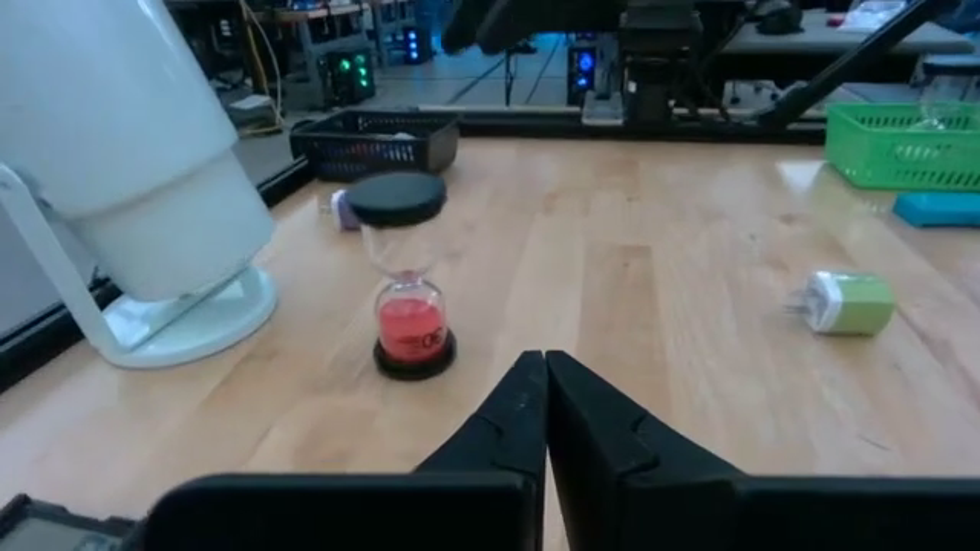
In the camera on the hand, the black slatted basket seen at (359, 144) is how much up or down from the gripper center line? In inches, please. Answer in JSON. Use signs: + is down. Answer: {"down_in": -0.6}
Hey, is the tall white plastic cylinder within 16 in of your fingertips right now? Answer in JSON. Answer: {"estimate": true}
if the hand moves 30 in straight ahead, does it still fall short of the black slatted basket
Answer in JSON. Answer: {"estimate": false}
